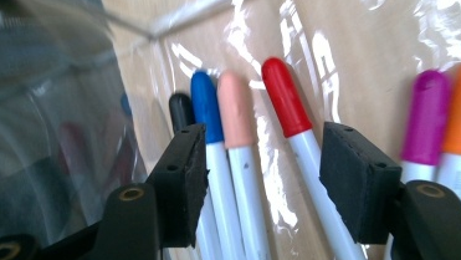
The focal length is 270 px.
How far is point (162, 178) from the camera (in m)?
0.070
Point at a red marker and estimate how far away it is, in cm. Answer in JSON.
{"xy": [296, 130], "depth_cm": 15.1}
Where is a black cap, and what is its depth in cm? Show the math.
Position in the image: (182, 111)
Opposite edges: (171, 114), (193, 110)
Apparent span = √((193 − 171)² + (114 − 110)²) = 22 px
True span ≈ 1.4 cm
Depth = focal length × true span ÷ apparent span = 270 × 1.4 ÷ 22 = 17.2 cm
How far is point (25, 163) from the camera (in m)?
0.208
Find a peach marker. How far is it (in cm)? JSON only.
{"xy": [237, 125], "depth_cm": 16.1}
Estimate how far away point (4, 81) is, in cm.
23.7
